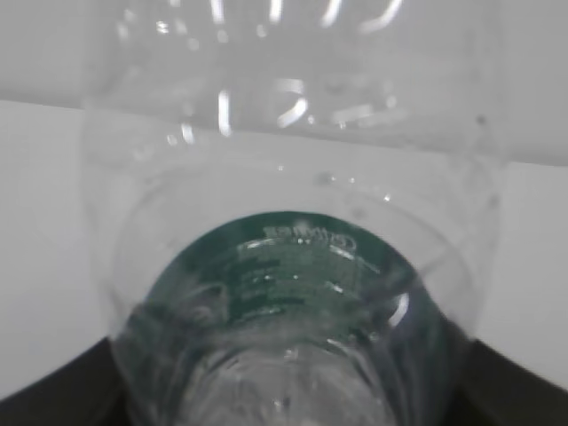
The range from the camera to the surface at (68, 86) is 39.1 centimetres.
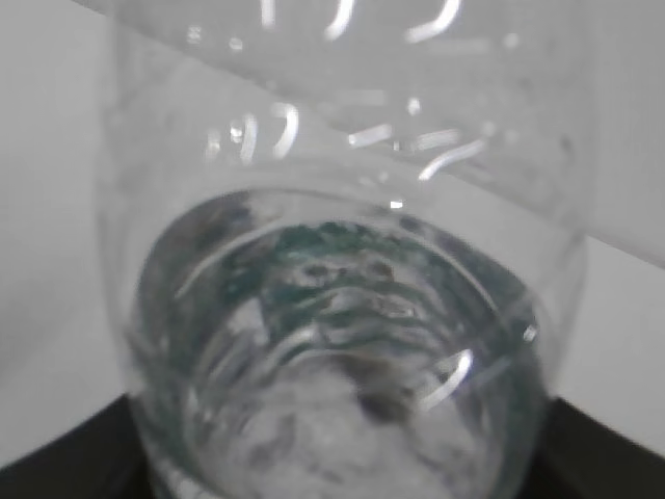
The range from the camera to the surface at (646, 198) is 47.0 centimetres.
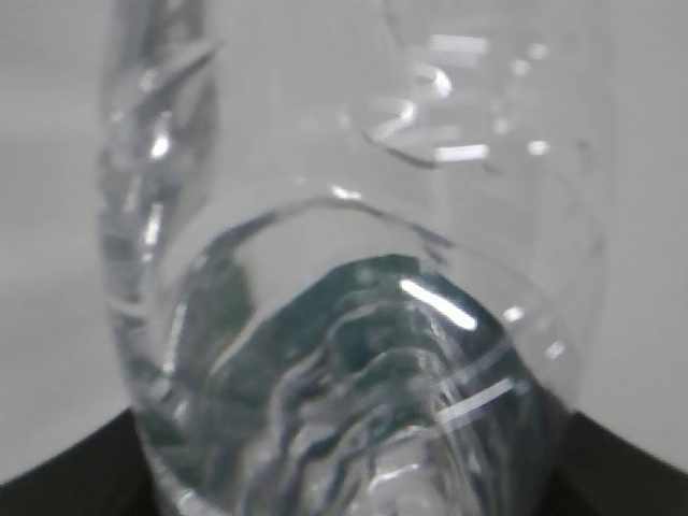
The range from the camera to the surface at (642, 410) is 38.4 centimetres.
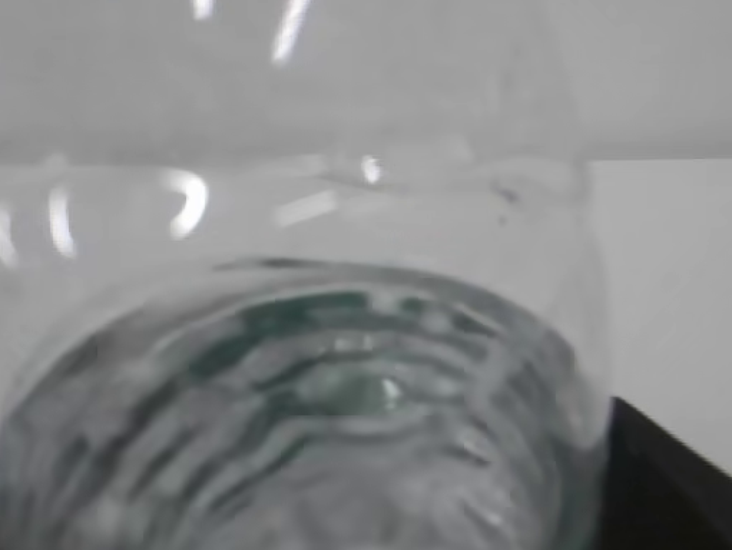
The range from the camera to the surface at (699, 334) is 21.1 centimetres.
